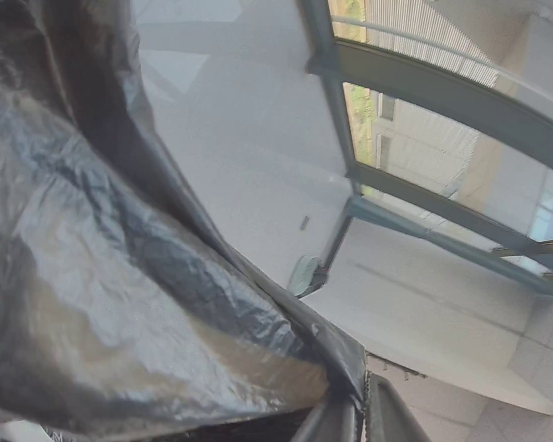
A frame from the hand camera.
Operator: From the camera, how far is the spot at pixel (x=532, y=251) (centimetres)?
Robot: 158 centimeters.
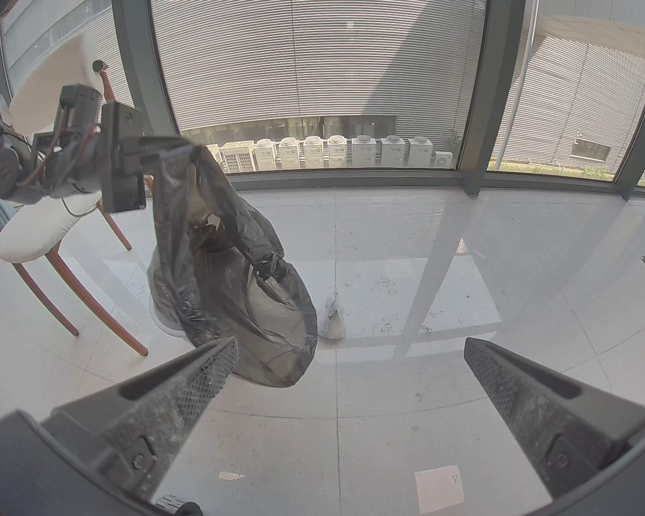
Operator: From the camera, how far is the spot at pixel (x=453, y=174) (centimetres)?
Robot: 101 centimeters.
